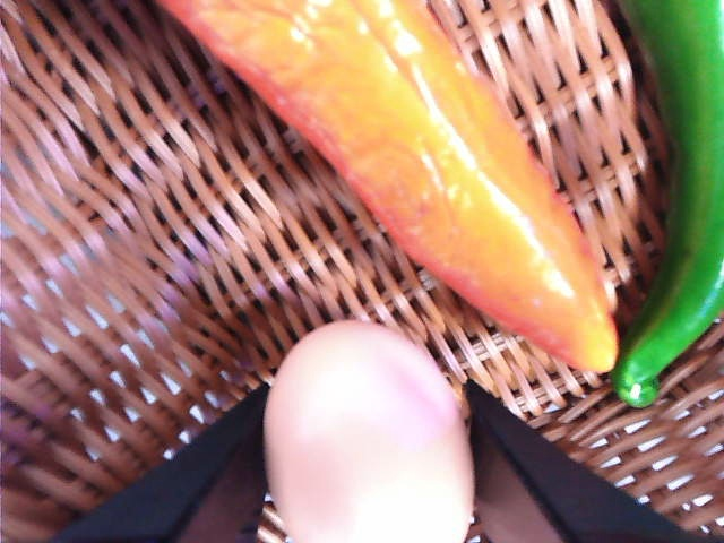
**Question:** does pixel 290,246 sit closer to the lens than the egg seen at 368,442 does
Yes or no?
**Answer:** no

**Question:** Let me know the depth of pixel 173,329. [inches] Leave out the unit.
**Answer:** 4.8

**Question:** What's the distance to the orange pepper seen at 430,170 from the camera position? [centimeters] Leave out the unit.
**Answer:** 9.0

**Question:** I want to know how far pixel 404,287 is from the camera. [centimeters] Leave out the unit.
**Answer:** 12.9

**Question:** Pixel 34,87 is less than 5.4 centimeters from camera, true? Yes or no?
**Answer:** no

